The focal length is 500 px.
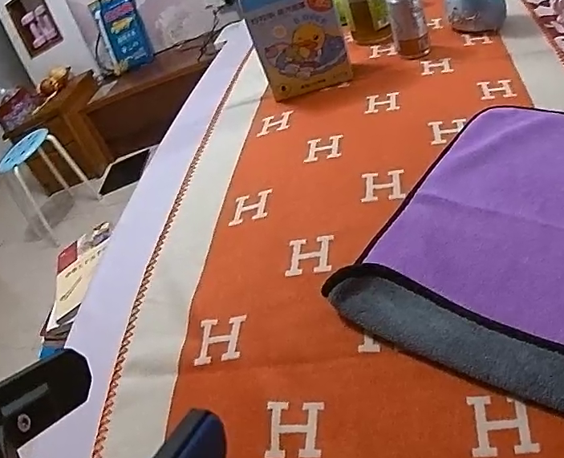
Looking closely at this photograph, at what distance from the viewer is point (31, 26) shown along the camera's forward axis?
2505mm

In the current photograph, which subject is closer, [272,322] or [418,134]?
[272,322]

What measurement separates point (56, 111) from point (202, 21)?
0.894 meters

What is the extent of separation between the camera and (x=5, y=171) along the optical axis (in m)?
2.068

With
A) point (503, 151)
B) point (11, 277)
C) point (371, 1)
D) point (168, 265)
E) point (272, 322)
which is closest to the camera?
point (272, 322)

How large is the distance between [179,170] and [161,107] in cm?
189.5

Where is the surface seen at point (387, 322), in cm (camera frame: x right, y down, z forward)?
(7.8, 7.0, 35.7)

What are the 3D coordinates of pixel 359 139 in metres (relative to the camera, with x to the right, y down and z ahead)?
(0.090, -0.106, 0.573)

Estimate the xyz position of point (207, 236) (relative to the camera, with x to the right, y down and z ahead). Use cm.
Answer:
(-8.4, 0.7, 54.6)

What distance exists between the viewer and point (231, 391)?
15.16 inches

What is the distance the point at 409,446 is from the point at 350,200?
10.55 inches

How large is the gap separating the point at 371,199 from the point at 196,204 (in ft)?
0.736

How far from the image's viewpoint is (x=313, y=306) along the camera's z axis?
41.8 centimetres

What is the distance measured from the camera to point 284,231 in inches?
19.75

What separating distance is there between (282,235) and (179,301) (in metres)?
0.124

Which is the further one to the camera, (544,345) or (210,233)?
(210,233)

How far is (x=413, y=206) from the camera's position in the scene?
45.3cm

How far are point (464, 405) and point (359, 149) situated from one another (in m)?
0.336

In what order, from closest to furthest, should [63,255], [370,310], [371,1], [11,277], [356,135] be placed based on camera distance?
[370,310]
[356,135]
[371,1]
[63,255]
[11,277]

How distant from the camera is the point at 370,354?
36.1cm

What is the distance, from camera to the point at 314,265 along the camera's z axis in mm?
450

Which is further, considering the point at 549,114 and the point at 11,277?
the point at 11,277

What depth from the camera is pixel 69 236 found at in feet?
7.544
